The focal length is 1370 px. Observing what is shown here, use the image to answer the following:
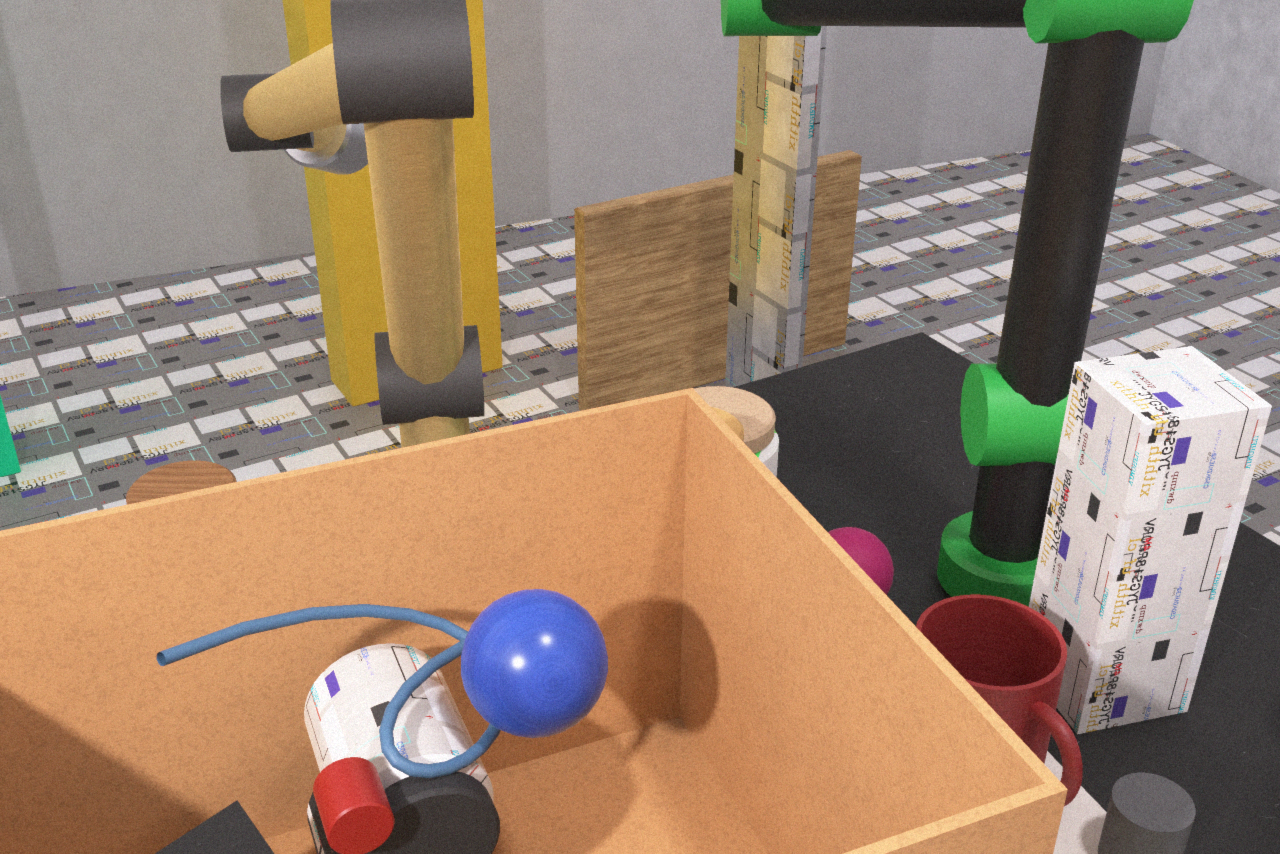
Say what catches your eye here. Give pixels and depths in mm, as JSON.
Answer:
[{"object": "cylinder", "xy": [353, 806], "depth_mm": 535}]

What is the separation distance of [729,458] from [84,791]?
351mm

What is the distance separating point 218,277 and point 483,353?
83.2 cm

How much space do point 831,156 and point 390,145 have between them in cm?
211.5

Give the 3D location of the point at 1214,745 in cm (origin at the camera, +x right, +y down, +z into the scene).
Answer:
(33.1, 18.4, 78.8)

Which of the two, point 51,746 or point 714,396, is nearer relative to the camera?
point 51,746

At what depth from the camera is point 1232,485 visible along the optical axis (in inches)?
28.57

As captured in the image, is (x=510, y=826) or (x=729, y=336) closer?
(x=510, y=826)

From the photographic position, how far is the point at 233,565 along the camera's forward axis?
63.4 centimetres

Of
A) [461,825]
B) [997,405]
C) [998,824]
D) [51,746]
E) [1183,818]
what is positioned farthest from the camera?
[997,405]

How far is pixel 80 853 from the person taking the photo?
0.678 metres

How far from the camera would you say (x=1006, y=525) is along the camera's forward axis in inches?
34.17

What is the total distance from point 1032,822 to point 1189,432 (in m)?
0.309

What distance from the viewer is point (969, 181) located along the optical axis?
150.63 inches

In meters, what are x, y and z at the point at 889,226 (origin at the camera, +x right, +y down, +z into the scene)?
(0.647, -0.520, 3.544)

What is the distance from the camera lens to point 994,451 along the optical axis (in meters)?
0.830

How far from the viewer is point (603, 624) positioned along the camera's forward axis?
74.3 centimetres

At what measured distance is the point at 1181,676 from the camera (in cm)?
79.4
